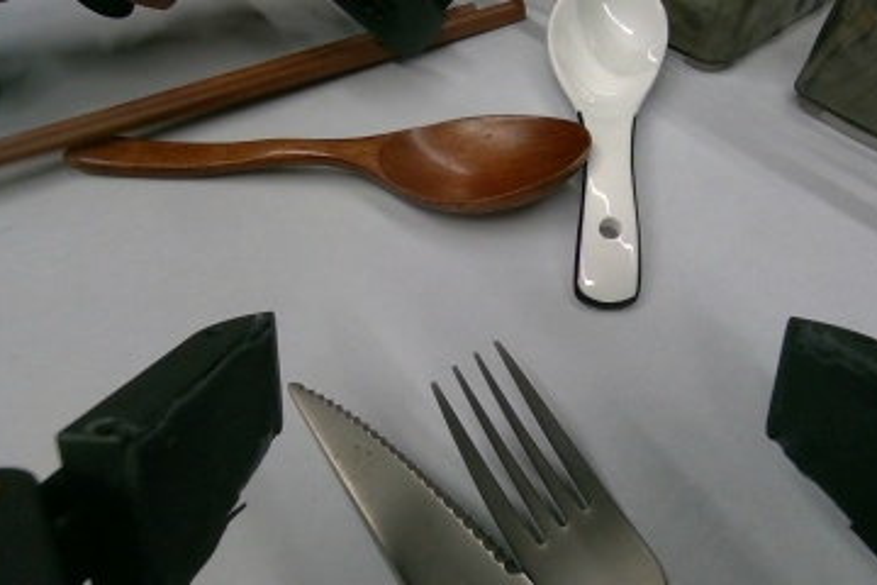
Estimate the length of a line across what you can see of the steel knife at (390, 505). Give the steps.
Actual span ~ 1.6 cm
Edge pixels: (368, 528), (423, 473)
Apparent span = sqrt((423 - 368)**2 + (528 - 473)**2) = 78 px
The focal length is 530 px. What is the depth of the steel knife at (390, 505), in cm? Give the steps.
Depth = focal length * actual span / apparent span = 530 * 1.6 / 78 = 10.9 cm
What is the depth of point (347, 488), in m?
0.12
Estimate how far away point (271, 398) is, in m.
0.08
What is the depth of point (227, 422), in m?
0.07
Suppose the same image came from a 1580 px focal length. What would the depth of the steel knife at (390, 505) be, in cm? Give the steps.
Depth = focal length * actual span / apparent span = 1580 * 1.6 / 78 = 32.4 cm
